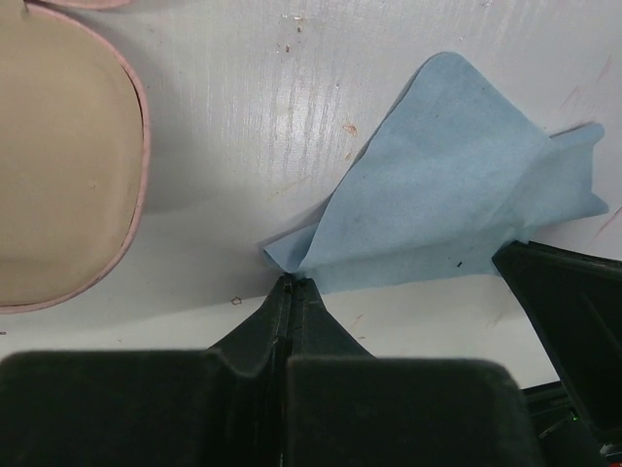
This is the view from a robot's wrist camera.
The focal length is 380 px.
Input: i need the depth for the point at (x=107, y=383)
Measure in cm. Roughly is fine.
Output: approximately 3 cm
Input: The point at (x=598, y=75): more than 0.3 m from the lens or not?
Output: nope
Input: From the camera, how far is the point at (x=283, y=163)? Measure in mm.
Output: approximately 123 mm
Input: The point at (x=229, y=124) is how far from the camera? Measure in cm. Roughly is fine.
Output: approximately 11 cm
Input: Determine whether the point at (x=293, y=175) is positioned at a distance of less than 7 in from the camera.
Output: yep
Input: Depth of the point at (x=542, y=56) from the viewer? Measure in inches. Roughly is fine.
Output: approximately 5 in
